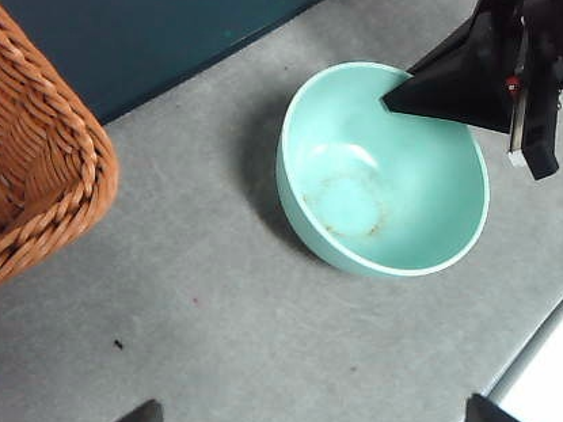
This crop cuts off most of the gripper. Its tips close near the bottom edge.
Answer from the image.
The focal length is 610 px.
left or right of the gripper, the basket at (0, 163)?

left

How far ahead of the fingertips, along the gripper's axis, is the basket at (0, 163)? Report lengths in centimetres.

~18.3 cm

